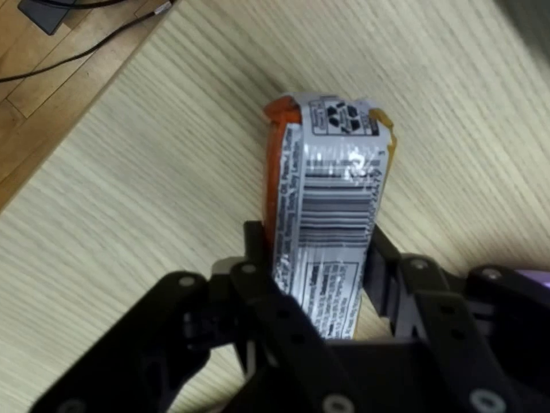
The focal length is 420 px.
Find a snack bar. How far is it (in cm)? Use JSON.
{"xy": [339, 189], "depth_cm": 13.5}
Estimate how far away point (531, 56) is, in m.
0.182
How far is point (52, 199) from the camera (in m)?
0.205
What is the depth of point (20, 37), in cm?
84.9
